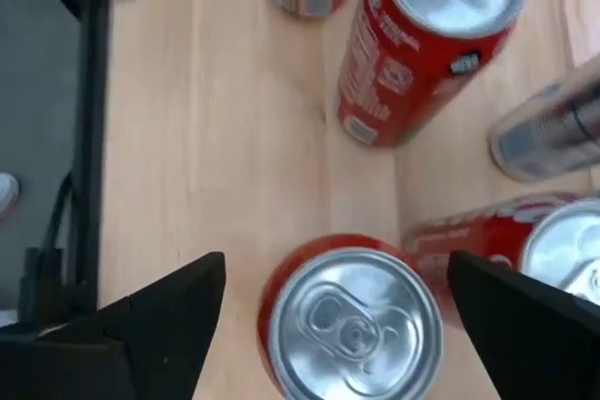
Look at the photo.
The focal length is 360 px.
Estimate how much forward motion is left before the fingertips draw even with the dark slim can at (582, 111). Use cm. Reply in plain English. To be level with the dark slim can at (582, 111), the gripper must still advance 8.1 cm.
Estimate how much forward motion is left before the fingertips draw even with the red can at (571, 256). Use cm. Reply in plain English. To be level with the red can at (571, 256), the gripper must still advance 0.7 cm.
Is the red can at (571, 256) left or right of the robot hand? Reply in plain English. To reach the red can at (571, 256), the hand has to go right.
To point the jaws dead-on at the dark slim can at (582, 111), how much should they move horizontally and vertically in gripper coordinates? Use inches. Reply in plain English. The in-plane displacement from the gripper axis to the dark slim can at (582, 111) amounts to 4.8 in right and 1.4 in up.
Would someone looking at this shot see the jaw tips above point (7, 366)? Yes.
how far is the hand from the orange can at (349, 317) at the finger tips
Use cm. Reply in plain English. Measured at the fingertips, my distance to the orange can at (349, 317) is 1.7 cm.
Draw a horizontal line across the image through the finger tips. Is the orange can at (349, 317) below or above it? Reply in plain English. The orange can at (349, 317) appears below the finger tips in the image.
